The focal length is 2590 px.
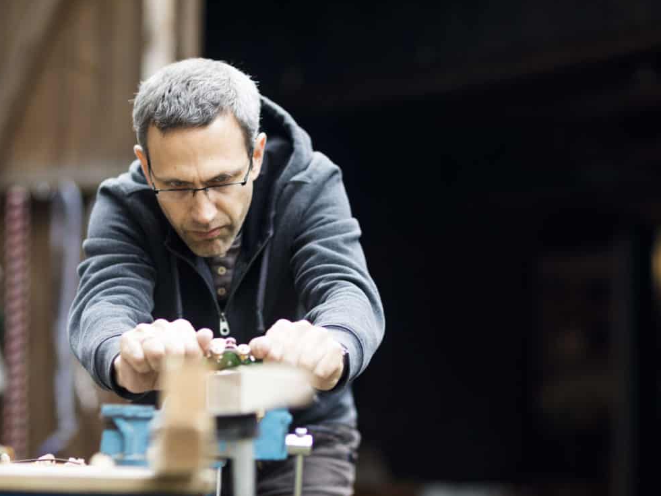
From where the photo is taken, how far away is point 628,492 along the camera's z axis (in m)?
15.1

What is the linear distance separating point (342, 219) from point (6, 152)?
5141 millimetres

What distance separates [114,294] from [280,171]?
1.76 ft

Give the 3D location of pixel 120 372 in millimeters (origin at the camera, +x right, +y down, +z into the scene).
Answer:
(-329, 195, 4077)

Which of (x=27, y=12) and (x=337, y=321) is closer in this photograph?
(x=337, y=321)

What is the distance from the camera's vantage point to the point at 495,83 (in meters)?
12.1

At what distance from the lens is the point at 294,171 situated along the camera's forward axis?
504 centimetres

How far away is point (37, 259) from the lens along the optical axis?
32.3 feet

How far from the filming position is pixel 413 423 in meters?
17.5

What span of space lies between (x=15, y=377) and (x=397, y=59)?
302 cm

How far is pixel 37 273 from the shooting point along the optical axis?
9830 millimetres

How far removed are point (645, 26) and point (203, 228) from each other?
5782 millimetres

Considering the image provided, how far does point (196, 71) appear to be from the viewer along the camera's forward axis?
4.48m

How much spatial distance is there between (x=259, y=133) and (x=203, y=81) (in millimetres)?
476

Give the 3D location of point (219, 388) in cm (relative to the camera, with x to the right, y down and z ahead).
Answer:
(-15, 19, 357)

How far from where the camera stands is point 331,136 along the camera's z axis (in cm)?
1515

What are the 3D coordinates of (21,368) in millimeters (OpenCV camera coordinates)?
(-1161, 452, 9740)

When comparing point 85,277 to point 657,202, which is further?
point 657,202

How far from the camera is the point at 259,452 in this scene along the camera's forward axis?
4004 mm

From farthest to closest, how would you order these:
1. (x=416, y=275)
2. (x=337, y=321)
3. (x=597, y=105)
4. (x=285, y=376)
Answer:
(x=416, y=275), (x=597, y=105), (x=337, y=321), (x=285, y=376)

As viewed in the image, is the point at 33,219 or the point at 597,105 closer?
the point at 33,219

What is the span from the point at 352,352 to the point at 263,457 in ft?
0.94

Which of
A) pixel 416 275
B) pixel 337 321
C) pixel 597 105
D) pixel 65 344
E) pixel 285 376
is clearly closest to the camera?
pixel 285 376
